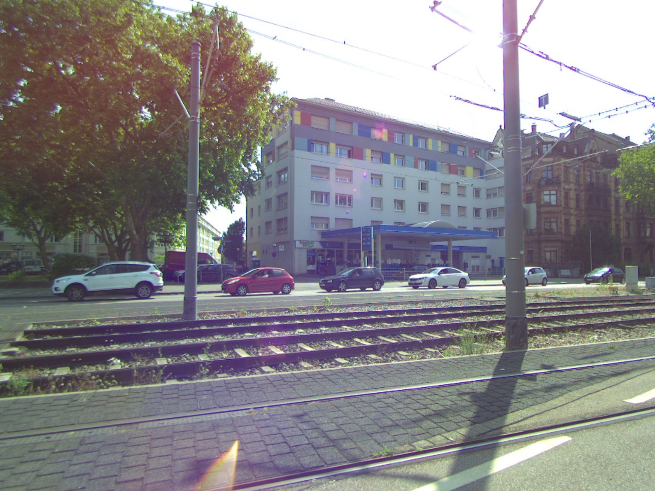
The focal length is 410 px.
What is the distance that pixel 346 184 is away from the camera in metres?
48.3

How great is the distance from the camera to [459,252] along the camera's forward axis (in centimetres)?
5826

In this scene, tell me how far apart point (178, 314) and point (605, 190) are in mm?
67827

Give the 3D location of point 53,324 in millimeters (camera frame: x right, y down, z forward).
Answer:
(-6541, 1809, 9668)

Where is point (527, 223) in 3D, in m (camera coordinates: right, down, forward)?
(3.61, -0.38, 7.32)

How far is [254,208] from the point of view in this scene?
58.3m

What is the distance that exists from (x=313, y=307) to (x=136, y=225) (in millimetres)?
21287

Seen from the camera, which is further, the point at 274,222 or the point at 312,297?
the point at 274,222

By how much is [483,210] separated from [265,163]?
3270cm

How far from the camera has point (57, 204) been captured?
39256 mm

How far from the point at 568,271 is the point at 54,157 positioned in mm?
51896

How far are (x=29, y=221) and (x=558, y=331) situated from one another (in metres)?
71.0

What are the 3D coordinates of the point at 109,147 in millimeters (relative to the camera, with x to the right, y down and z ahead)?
(-14271, -6154, 26575)

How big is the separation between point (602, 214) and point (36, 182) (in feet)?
217

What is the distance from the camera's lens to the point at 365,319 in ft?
35.9

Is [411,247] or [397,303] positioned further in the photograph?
[411,247]

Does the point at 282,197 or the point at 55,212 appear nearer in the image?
the point at 55,212

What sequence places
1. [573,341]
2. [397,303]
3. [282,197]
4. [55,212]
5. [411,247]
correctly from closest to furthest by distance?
[573,341] → [397,303] → [55,212] → [282,197] → [411,247]

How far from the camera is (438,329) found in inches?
386

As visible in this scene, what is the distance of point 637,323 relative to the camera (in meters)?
11.1

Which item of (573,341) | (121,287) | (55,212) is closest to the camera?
(573,341)

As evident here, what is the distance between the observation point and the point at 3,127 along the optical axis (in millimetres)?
24059

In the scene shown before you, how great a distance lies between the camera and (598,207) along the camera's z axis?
2255 inches
